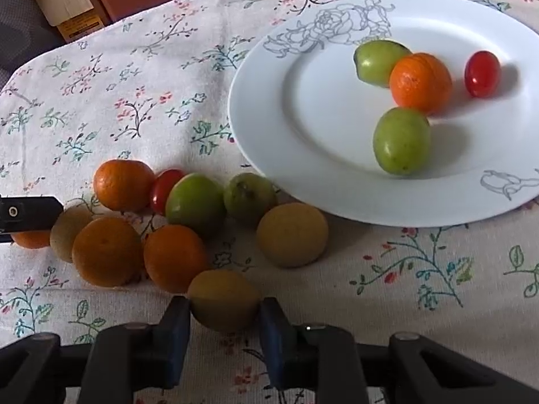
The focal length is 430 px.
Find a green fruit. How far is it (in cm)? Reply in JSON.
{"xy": [194, 204], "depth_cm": 19.3}
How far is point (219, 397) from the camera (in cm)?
15.6
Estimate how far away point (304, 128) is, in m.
0.224
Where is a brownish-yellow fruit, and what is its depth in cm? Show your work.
Position in the image: (224, 299)
Edge pixels: (210, 329), (234, 271)
Apparent size = √((234 - 210)² + (329 - 271)²) = 63 px
Physical size ≈ 2.1 cm
Distance from the camera = focal length × physical size / apparent size = 430 × 2.1 / 63 = 14.3 cm
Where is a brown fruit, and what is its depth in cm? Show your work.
Position in the image: (291, 235)
Edge pixels: (255, 235), (328, 235)
Apparent size = 328 - 255 = 73 px
Physical size ≈ 3.1 cm
Distance from the camera = focal length × physical size / apparent size = 430 × 3.1 / 73 = 18.3 cm
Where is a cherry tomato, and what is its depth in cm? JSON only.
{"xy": [481, 72], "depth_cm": 18.8}
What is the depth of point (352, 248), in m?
0.175
